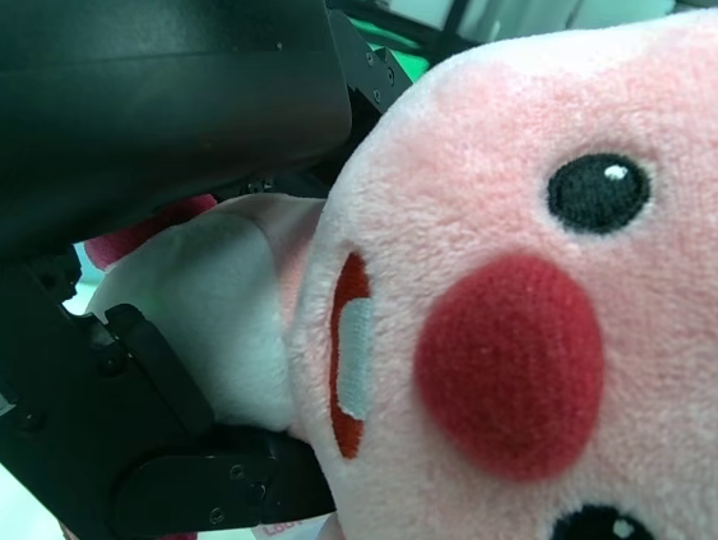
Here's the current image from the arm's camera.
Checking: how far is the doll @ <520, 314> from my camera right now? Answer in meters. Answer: About 0.058 meters
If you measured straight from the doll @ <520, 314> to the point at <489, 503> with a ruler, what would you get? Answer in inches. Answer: About 0.9 inches
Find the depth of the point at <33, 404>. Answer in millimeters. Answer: About 75 millimeters
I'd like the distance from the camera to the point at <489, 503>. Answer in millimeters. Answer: About 61 millimeters
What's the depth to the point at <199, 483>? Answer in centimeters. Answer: About 8.6 centimeters
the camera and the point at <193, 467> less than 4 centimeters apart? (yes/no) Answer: No
